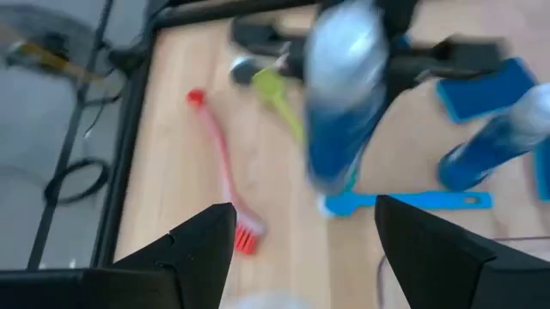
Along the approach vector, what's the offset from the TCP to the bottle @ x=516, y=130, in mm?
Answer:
I'd say 116mm.
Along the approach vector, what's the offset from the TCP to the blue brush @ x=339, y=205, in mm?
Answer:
I'd say 201mm.
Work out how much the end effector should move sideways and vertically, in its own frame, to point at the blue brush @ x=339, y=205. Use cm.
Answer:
It's 6.4cm to the right and 11.5cm down.
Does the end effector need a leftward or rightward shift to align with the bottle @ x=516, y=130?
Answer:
Pretty sure it's right.
